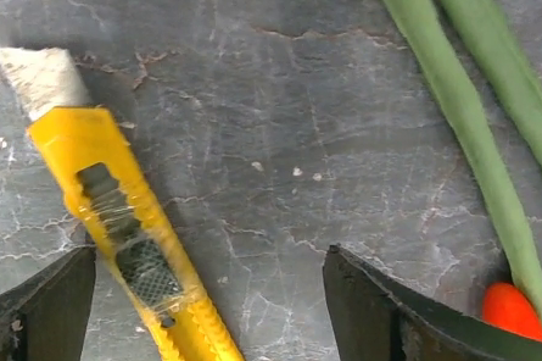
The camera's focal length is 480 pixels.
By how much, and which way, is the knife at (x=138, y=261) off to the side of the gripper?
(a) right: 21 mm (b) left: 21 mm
b
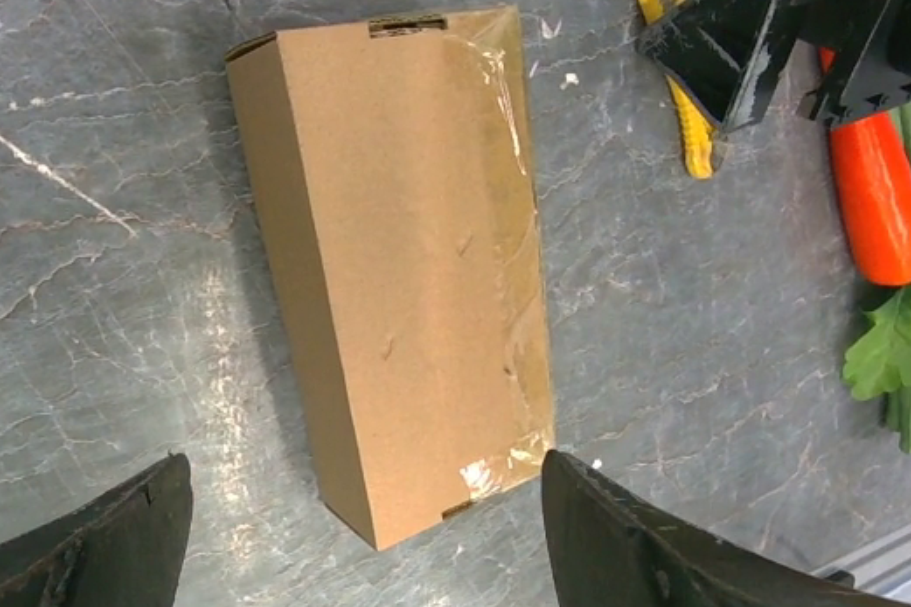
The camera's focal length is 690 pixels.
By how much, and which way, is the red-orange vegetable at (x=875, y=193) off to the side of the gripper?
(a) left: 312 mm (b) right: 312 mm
b
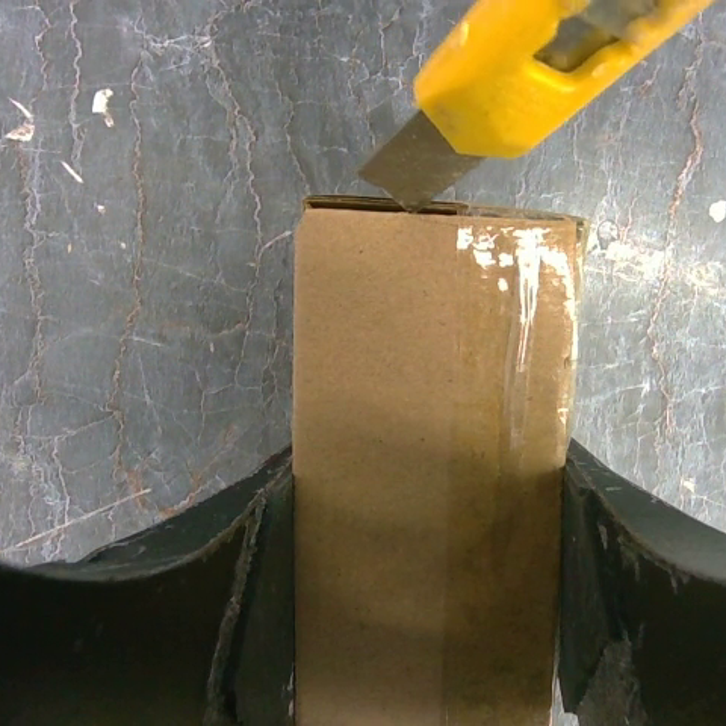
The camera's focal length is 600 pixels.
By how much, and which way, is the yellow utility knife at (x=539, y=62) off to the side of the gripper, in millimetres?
right: 14 mm
